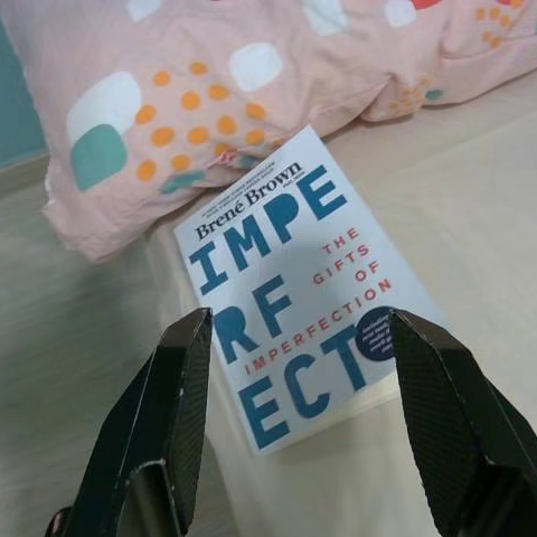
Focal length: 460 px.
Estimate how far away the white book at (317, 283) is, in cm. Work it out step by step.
True size ≈ 14.4 cm
Endpoints: (216, 354), (386, 236)
Apparent size = sqrt((386 - 216)^2 + (354 - 236)^2) = 207 px
Distance = focal length * true size / apparent size = 460 * 14.4 / 207 = 32.0 cm
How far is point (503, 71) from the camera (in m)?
0.42
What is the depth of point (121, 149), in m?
0.34
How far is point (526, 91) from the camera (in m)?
0.44
